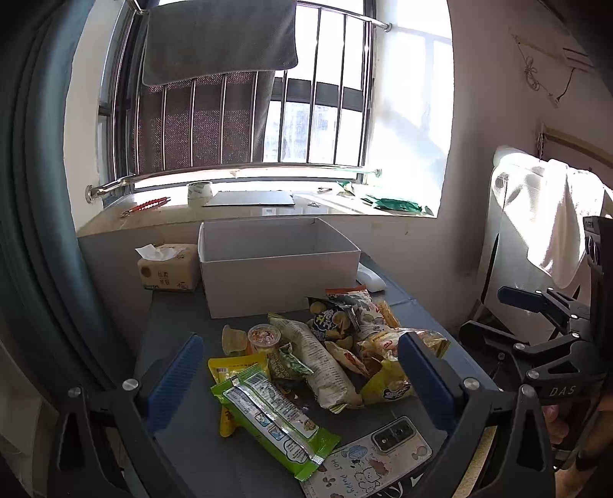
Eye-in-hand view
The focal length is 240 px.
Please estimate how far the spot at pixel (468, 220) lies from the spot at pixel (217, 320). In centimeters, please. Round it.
99 centimeters
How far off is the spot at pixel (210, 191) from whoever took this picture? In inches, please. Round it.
30 inches
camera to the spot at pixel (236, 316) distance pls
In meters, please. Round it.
0.42 meters
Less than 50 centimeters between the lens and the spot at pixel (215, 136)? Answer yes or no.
no
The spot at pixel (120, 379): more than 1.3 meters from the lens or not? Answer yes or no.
no
